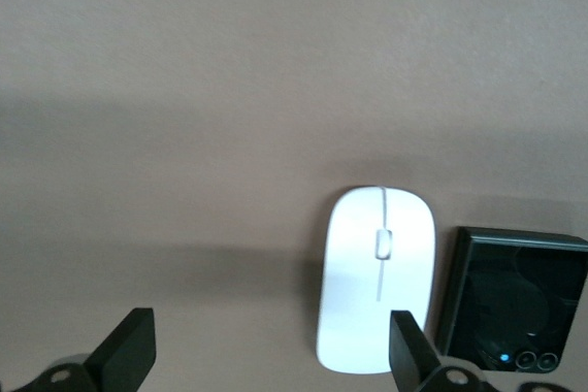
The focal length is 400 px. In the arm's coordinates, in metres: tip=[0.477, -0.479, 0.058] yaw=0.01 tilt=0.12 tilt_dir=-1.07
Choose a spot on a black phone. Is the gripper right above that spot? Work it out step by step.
Black phone: pixel (513, 297)
Where the gripper would land: (272, 271)
Offset right in the picture ≈ 0.136 m
Offset up in the picture ≈ -0.017 m
Picture right, in the arm's axes = (cos(yaw), sin(yaw)) = (cos(0.01), sin(0.01)) = (1.000, 0.010)
Picture up, in the arm's axes = (-sin(yaw), cos(yaw)) = (-0.010, 1.000)
Move = offset right × picture right + offset up × picture up = 0.136 × (1.000, 0.010) + (-0.017) × (-0.010, 1.000) = (0.136, -0.016) m
Goal = tip + move = (0.477, -0.479) + (0.136, -0.016) = (0.613, -0.495) m
Length of the move = √(0.136² + (-0.016)²) = 0.137 m
Lined up (within 0.02 m)? 0.137 ≥ 0.02, so no
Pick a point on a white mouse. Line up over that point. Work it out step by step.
White mouse: pixel (377, 275)
Where the gripper would land: (272, 271)
Offset right in the picture ≈ 0.054 m
Offset up in the picture ≈ 0.005 m
Picture right, in the arm's axes = (cos(yaw), sin(yaw)) = (cos(0.01), sin(0.01)) = (1.000, 0.010)
Picture up, in the arm's axes = (-sin(yaw), cos(yaw)) = (-0.010, 1.000)
Move = offset right × picture right + offset up × picture up = 0.054 × (1.000, 0.010) + 0.005 × (-0.010, 1.000) = (0.054, 0.006) m
Goal = tip + move = (0.477, -0.479) + (0.054, 0.006) = (0.531, -0.473) m
Length of the move = √(0.054² + 0.006²) = 0.054 m
Lined up before the move (within 0.02 m)? 0.054 ≥ 0.02, so no
